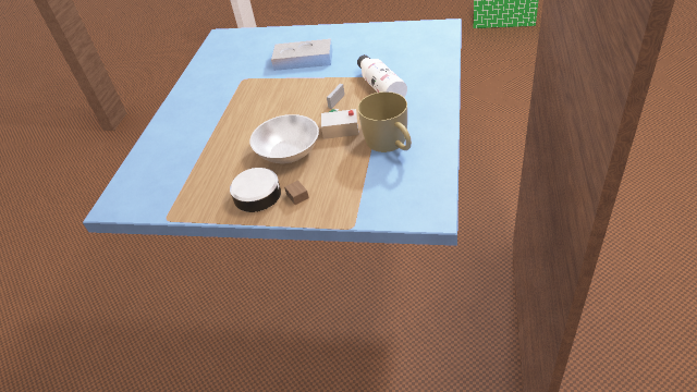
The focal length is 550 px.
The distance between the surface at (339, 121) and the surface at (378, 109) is 78 mm.
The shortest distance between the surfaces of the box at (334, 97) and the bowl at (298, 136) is 87 mm.
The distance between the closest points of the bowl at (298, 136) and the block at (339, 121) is 11 mm.
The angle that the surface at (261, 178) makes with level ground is 0°.
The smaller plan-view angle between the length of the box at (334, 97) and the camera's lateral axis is 60°.
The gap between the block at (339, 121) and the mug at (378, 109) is 14 mm.
